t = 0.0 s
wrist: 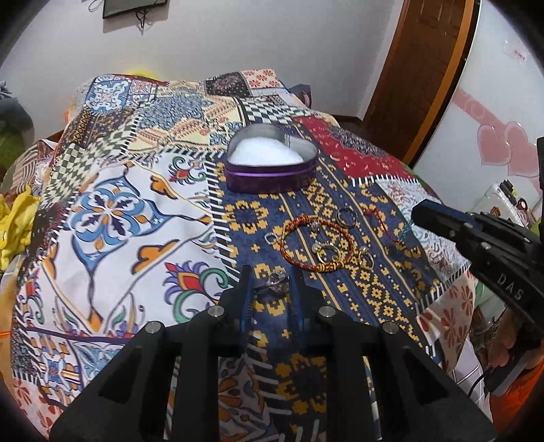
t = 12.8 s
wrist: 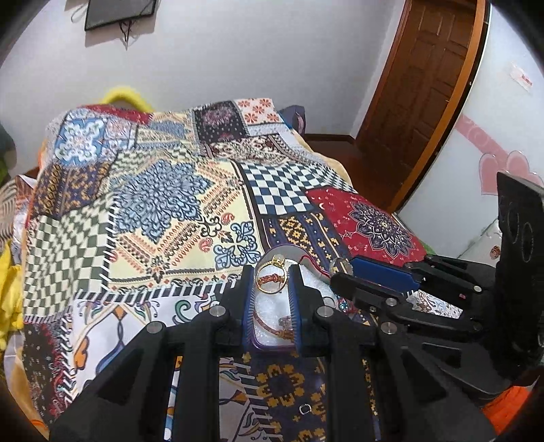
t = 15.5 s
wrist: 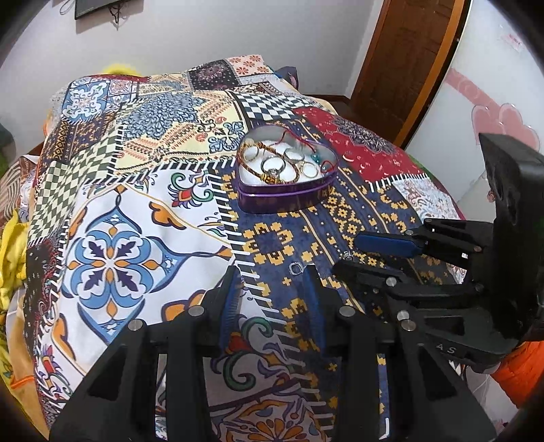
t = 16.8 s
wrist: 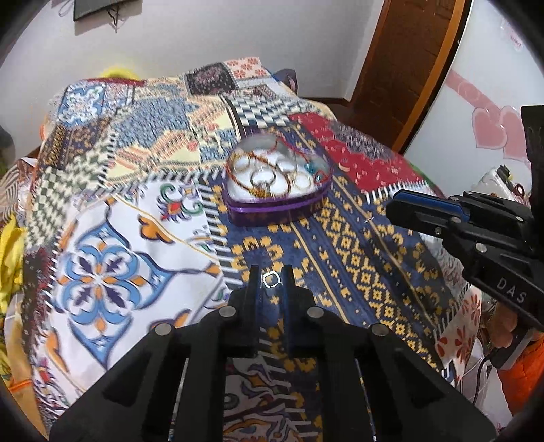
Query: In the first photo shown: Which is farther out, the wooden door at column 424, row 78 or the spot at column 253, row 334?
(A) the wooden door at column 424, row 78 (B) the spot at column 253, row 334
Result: A
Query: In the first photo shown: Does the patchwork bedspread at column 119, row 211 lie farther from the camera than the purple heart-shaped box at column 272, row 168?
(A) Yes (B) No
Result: B
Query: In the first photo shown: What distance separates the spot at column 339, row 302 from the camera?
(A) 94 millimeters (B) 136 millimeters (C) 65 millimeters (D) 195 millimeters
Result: B
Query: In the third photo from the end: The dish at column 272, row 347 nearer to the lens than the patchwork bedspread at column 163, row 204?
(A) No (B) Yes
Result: B
